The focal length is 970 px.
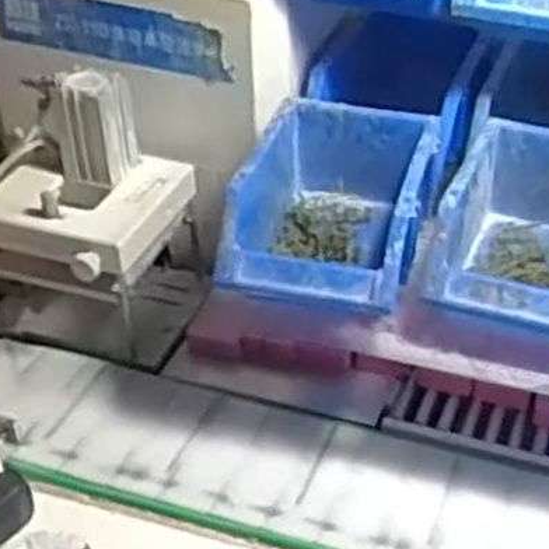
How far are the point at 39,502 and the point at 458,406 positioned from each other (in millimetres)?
308

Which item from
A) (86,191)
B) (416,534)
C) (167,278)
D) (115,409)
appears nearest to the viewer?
(416,534)

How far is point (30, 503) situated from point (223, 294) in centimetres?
18.8

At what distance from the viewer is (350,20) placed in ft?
2.860

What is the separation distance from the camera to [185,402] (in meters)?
0.727

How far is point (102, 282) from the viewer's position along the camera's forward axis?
74.8cm

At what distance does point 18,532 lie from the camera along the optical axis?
646mm

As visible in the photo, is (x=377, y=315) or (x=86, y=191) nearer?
(x=377, y=315)

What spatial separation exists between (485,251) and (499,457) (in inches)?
5.96

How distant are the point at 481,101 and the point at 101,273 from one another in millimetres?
319

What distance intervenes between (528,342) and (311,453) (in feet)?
0.585

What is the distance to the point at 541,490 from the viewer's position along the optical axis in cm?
63.8

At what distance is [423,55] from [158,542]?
60.9cm

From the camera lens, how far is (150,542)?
2.097 ft

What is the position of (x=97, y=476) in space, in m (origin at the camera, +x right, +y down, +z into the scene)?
(-0.122, 0.140, 0.677)

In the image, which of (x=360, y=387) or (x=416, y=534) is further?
(x=360, y=387)

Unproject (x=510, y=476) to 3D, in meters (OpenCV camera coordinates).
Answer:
(0.164, 0.141, 0.652)

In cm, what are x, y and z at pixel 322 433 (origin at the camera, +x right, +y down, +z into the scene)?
(3.5, 11.6, 70.3)

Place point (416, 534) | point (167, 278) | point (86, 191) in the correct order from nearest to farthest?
point (416, 534), point (86, 191), point (167, 278)

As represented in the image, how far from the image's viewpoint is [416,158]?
68.2 centimetres

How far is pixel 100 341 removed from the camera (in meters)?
0.813

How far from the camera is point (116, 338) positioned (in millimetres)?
793
